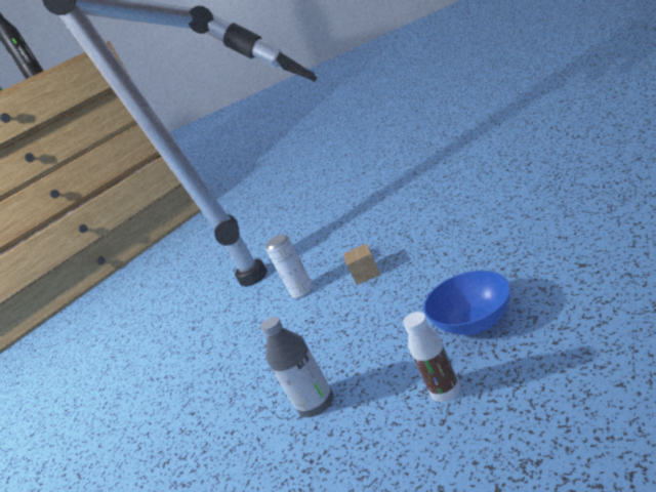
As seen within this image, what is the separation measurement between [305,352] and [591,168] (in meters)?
0.724

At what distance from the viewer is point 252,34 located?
1.250 m

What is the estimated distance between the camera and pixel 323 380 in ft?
2.901

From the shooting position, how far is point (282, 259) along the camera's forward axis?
117.7cm

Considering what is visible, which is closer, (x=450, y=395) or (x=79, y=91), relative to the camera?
(x=450, y=395)

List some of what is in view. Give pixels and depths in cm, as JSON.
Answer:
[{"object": "can", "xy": [289, 265], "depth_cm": 118.5}, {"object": "bottle", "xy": [296, 369], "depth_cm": 84.6}, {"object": "bowl", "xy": [467, 302], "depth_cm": 95.2}, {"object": "block", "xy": [361, 264], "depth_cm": 115.1}]

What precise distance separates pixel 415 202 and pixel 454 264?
0.339m

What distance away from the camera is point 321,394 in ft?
2.876

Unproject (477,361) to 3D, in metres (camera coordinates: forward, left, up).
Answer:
(0.839, -0.216, -0.167)

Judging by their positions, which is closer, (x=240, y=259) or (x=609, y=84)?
(x=240, y=259)

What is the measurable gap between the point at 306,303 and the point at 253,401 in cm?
26.7

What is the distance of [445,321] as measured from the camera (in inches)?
36.63

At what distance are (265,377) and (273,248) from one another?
0.879 feet

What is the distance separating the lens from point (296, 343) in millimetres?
848

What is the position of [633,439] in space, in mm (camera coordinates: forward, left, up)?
(633, -335, -211)

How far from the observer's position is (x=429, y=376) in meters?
0.780

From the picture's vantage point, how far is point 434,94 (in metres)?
2.117

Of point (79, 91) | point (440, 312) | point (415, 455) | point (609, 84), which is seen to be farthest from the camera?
point (79, 91)
